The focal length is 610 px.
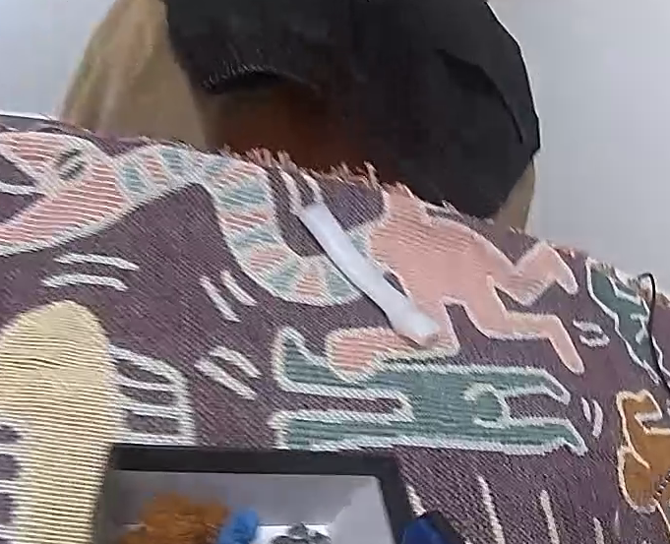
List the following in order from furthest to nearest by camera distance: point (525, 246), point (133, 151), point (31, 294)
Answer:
point (525, 246) → point (133, 151) → point (31, 294)

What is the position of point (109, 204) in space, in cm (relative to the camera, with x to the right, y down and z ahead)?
(-13.1, -4.2, 33.8)

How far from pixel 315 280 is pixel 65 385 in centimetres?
17.3

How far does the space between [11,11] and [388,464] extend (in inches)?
62.35

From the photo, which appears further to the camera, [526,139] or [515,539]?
[526,139]

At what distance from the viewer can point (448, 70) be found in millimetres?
623

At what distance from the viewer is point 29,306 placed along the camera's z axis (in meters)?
0.264

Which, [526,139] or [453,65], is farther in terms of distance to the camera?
[526,139]

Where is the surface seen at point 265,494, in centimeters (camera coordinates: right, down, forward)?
(-2.2, 7.8, 20.1)

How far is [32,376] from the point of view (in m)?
0.236

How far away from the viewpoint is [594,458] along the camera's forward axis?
0.365m

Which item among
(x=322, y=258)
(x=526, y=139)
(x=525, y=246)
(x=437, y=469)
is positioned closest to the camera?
(x=437, y=469)

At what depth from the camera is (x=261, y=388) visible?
0.290 meters

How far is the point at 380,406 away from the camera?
0.315 m

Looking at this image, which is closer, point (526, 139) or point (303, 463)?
point (303, 463)

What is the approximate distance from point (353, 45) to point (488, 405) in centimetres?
38.3

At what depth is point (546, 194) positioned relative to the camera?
1430mm

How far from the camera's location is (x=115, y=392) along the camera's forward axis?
25.0cm

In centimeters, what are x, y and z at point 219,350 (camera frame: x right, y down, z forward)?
(-5.7, 3.9, 29.5)

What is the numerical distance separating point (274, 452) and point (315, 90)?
427 mm

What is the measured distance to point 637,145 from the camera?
1.182 m

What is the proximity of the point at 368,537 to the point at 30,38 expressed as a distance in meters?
1.609
